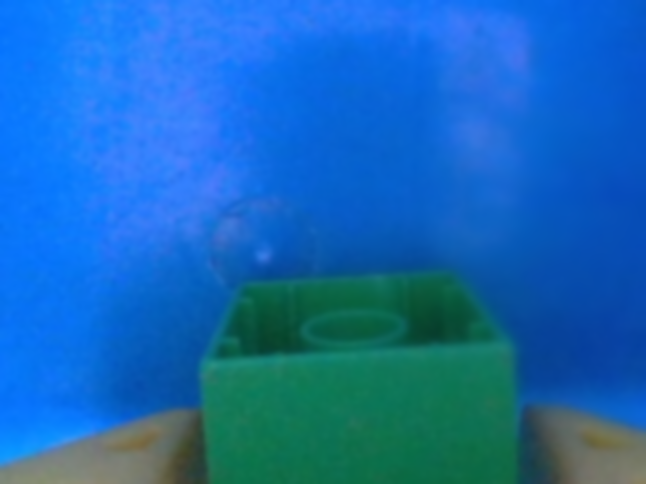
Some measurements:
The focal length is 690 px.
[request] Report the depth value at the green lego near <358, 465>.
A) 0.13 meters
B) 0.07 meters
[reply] B
